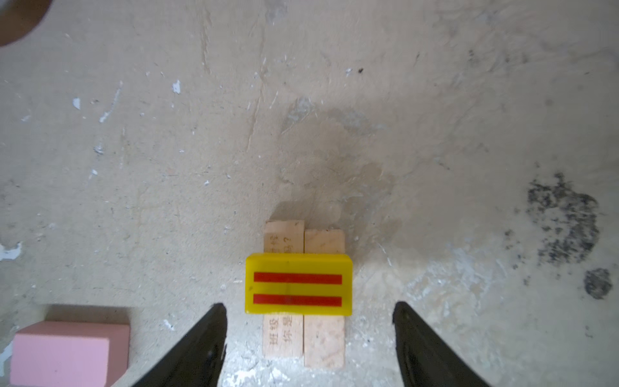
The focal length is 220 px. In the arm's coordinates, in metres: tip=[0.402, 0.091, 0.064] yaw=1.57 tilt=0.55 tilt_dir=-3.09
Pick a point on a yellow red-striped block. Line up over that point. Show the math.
Yellow red-striped block: at (299, 285)
Where the gripper would land: (307, 296)
Offset right in the picture ≈ -0.005 m
Offset up in the picture ≈ 0.005 m
Picture right, in the arm's axes = (cos(yaw), sin(yaw)) = (cos(1.57), sin(1.57)) = (0.001, 1.000)
Picture up, in the arm's axes = (-sin(yaw), cos(yaw)) = (-1.000, 0.001)
Move = offset right · picture right + offset up · picture up = -0.005 · (0.001, 1.000) + 0.005 · (-1.000, 0.001) = (-0.005, -0.005) m
New position = tip + move = (0.402, 0.091) + (-0.005, -0.005) = (0.397, 0.086) m
Length of the move = √((-0.005)² + (-0.005)²) = 0.007 m
Lined up before the move (within 0.02 m)? 0.007 < 0.02, so yes
